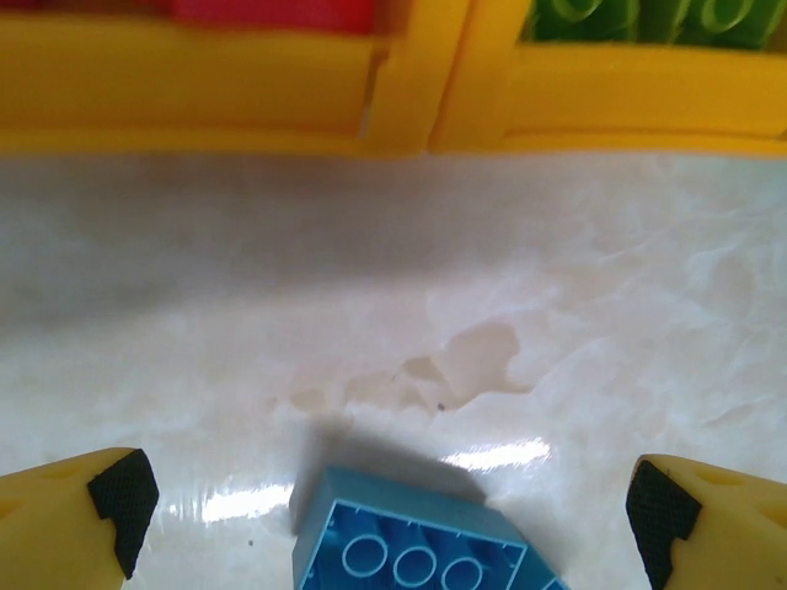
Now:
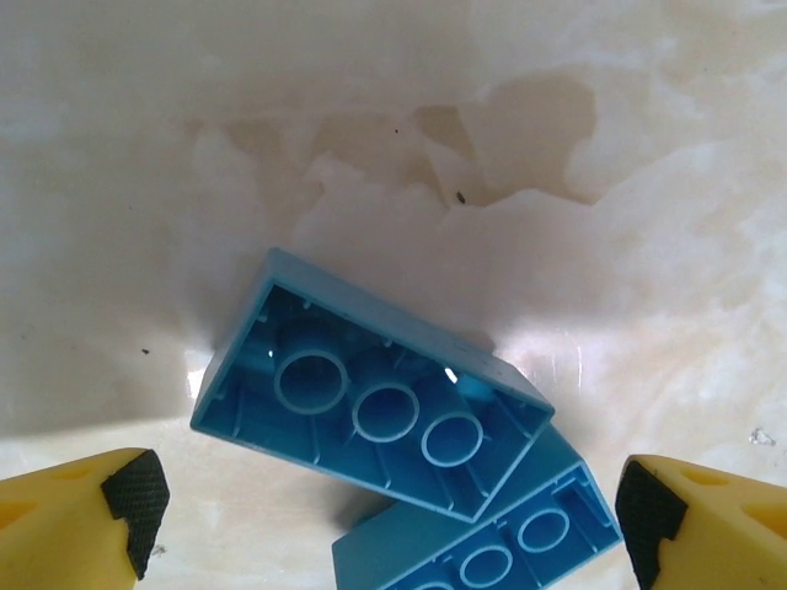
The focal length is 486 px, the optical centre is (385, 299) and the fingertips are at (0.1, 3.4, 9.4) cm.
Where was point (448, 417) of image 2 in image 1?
[456, 561]
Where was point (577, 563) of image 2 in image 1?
out of view
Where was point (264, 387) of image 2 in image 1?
[334, 560]
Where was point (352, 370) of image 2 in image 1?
[389, 539]
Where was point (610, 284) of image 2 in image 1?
[557, 439]
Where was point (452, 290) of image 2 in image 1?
[447, 465]
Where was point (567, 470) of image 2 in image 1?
[547, 584]
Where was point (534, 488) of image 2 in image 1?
out of view
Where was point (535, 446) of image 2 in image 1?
[520, 571]
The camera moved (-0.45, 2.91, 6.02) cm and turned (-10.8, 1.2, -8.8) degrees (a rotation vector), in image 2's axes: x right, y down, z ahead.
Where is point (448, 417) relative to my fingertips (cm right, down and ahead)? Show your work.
Same point in image 1: (456, 561)
Lens distortion: too large to triangulate
Estimated depth ~ 9.5 cm
Right of the camera = (x - centre x) * depth / focal length = (448 - 385) * 9.5 / 486 = 1.2 cm
Down from the camera = (y - centre y) * depth / focal length = (417 - 299) * 9.5 / 486 = 2.3 cm
Offset = (right, down, depth) - fingertips = (1.2, 2.3, 9.5) - (0.1, 3.4, 9.4) = (1.1, -1.1, 0.1) cm
Between the fingers? maybe
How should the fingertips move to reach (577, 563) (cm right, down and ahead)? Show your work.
Same point in image 1: out of view, so can't triangulate
Estimated depth ~ 11.7 cm
Right of the camera ~ 4.7 cm
Down from the camera ~ 6.5 cm
Offset = (right, down, depth) - fingertips = (4.7, 6.5, 11.7) - (0.1, 3.4, 9.4) = (4.6, 3.1, 2.3) cm
Between the fingers? no
